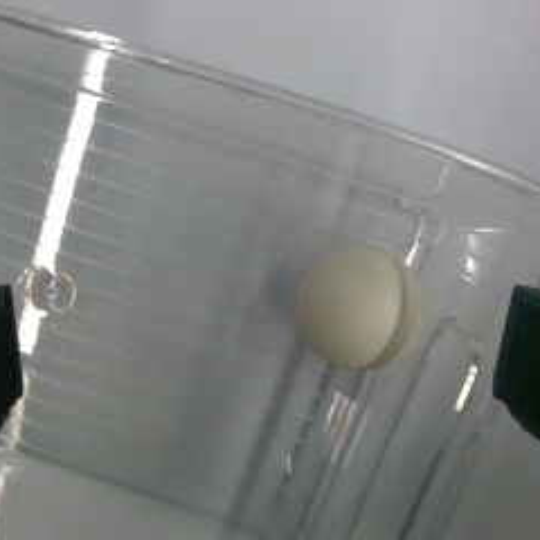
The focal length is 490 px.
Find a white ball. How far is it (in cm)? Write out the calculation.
Location: (361, 298)
Edge pixels: (316, 349), (402, 263)
Size in the image = √((402 − 316)² + (349 − 263)²) = 122 px
Physical size ≈ 3.7 cm
Distance = focal length × physical size ÷ size in the image = 490 × 3.7 ÷ 122 = 14.9 cm
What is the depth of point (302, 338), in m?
0.19
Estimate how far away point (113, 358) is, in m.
0.20
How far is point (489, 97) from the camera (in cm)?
17.3
